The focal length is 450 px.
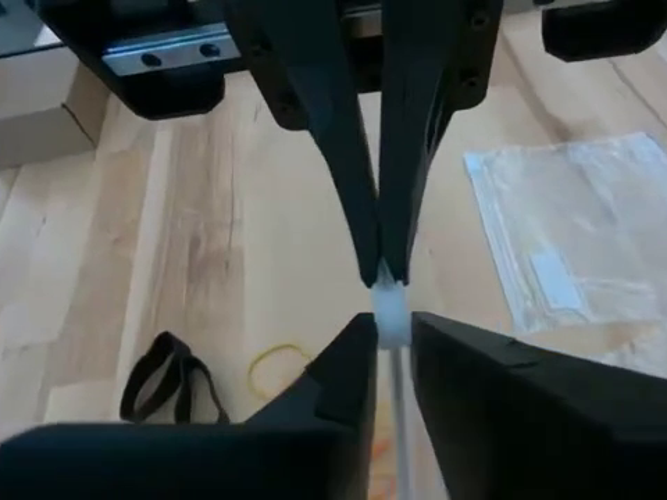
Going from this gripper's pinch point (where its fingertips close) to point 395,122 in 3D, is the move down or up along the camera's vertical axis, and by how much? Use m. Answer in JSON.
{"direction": "up", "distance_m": 0.049}

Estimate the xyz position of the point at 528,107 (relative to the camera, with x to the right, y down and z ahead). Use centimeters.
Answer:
(17.3, -12.6, 39.1)

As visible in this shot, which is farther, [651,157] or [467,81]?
[651,157]

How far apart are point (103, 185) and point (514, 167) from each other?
354 mm

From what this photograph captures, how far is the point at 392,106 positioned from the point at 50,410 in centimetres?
29.9

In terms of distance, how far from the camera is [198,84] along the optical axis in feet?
0.554

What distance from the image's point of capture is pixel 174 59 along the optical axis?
144 mm

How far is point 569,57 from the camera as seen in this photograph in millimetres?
147

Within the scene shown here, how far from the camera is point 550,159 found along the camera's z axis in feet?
1.155

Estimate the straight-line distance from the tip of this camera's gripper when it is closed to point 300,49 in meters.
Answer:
0.072

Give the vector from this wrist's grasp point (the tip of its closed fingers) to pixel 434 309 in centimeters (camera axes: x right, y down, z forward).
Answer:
(5.2, 2.0, 18.3)

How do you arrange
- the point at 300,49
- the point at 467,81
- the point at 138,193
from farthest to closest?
the point at 138,193 > the point at 467,81 > the point at 300,49

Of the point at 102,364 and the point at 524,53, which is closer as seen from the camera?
the point at 102,364

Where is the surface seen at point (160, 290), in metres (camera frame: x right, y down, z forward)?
(-0.126, 0.030, 0.330)

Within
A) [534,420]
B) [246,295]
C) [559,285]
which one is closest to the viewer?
[534,420]

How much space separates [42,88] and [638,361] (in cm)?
51.6

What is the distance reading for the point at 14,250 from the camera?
375 mm

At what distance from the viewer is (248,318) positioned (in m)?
0.307

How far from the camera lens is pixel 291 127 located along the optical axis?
6.15 inches

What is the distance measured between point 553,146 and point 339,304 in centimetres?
22.1

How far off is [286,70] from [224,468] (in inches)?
3.92

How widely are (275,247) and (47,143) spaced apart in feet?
0.842

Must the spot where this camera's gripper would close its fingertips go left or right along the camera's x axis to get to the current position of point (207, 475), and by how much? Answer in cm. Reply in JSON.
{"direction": "left", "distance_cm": 2.4}

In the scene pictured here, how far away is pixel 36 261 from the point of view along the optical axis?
0.364 meters

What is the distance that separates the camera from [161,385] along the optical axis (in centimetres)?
27.5

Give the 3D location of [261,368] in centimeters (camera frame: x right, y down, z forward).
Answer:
(-4.5, 7.5, 28.5)

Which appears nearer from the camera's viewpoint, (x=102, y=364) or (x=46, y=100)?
(x=102, y=364)
